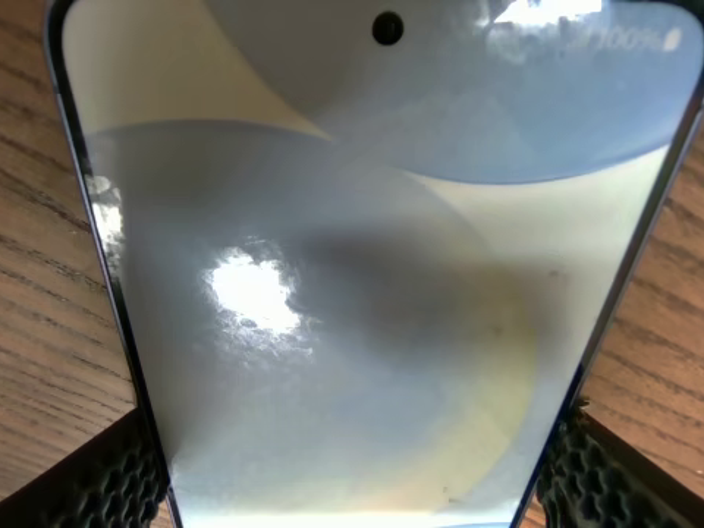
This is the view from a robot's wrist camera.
Operator: Looking at this photo, would you say point (18, 261) is nearer to the camera than point (662, 433)?
1) Yes
2) No
Robot: 1
Operator: Is point (285, 247) farther from the camera than point (635, 417), or is it the other way around?
1) point (285, 247)
2) point (635, 417)
Robot: 2
Operator: Point (662, 433) to point (635, 417), how far? Give it in centimetres. A rough figure will do.
Robot: 1 cm
Operator: Is the gap between the camera and point (167, 106) smaller than 3.8 cm?
1) No
2) Yes
Robot: 1
